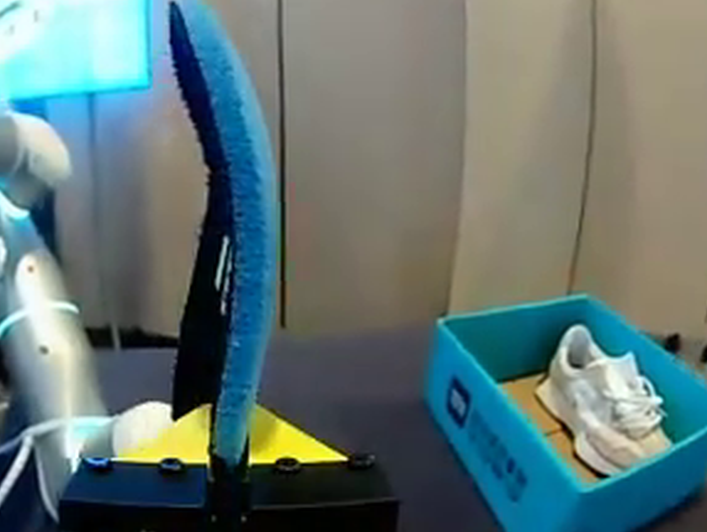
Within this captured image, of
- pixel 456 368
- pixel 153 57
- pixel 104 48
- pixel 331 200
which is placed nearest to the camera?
pixel 456 368

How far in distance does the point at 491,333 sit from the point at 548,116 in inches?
59.09

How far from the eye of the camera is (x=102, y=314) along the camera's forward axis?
205.2cm

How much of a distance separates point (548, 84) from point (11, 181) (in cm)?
198.0

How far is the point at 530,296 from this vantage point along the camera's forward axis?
231.6 centimetres

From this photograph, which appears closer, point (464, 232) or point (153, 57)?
point (153, 57)

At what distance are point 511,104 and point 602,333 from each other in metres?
1.314

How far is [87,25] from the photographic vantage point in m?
1.412

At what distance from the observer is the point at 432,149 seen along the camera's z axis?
6.068ft

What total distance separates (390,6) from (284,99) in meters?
0.519

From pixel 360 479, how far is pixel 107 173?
200.6 centimetres

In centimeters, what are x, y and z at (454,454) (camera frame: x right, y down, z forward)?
(14.9, 25.9, 68.2)

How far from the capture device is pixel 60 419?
437 mm

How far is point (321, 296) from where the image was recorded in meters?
2.096

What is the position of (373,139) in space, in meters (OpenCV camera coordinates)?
(0.080, -0.455, 1.848)

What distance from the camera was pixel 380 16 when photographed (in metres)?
1.681

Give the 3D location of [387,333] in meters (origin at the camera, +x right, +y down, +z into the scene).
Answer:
(0.068, 0.129, 0.988)

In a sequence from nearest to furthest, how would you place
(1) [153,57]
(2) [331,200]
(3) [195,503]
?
1. (3) [195,503]
2. (1) [153,57]
3. (2) [331,200]

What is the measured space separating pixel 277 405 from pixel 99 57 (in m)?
1.363

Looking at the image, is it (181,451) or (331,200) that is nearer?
(181,451)

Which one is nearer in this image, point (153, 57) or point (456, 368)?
point (456, 368)

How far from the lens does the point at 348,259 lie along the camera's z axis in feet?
6.660

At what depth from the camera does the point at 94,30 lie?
143.5cm
